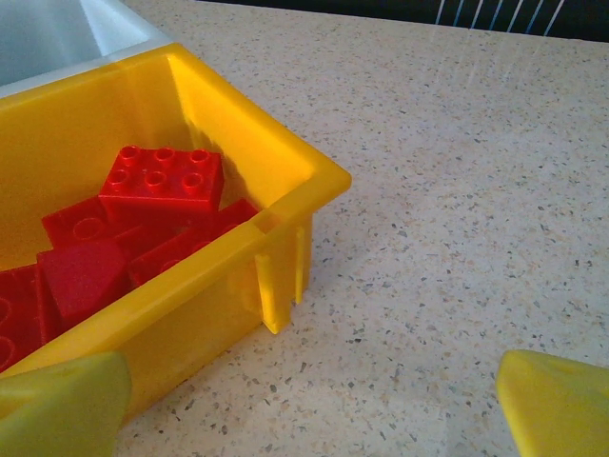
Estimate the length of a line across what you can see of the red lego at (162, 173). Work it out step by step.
Actual size ≈ 3.5 cm
Endpoints: (159, 221), (164, 147)
Size in pixels = sqrt((164 - 159)^2 + (221 - 147)^2) = 74 px
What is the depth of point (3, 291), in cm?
12.9
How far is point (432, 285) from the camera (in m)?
0.190
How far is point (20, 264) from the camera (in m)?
0.183
